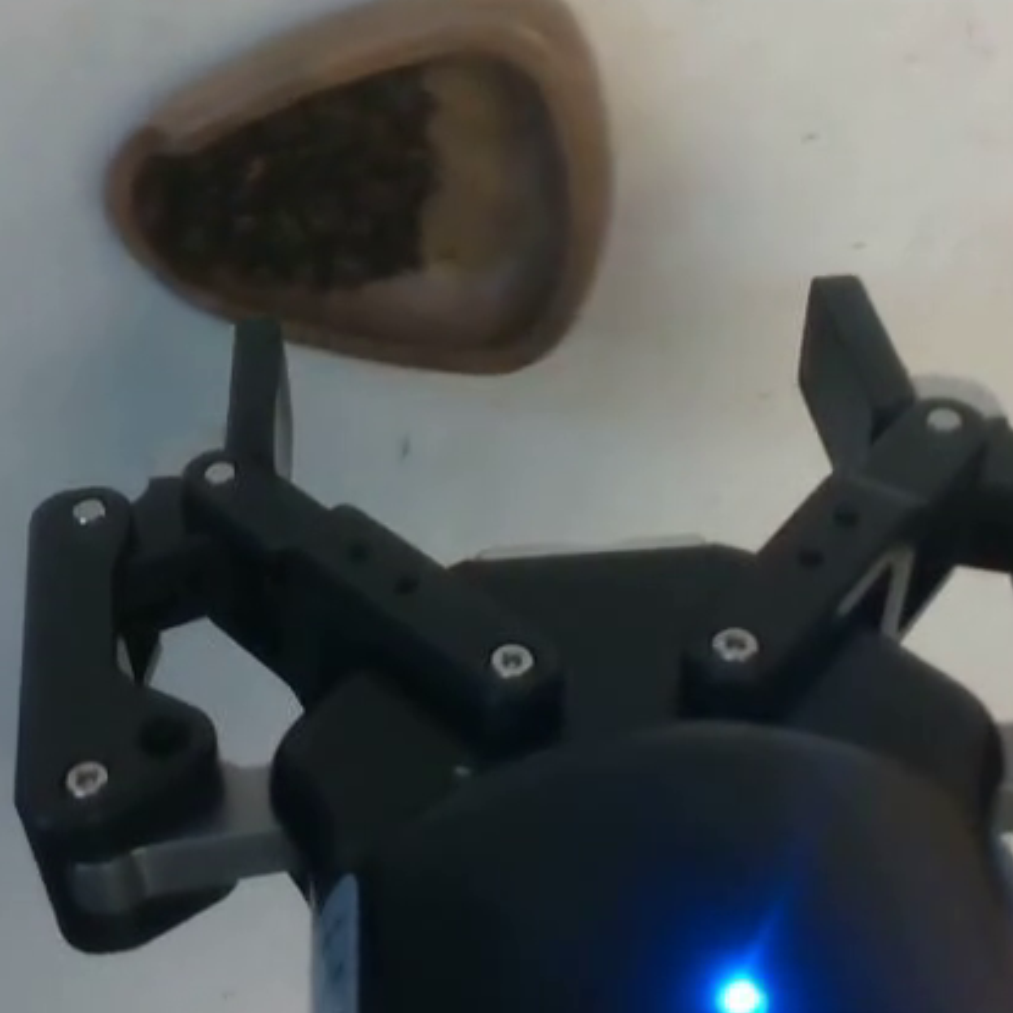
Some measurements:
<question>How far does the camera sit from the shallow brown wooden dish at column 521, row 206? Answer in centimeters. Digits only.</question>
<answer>29.4</answer>
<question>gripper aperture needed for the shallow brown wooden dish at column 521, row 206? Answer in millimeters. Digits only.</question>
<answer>98</answer>
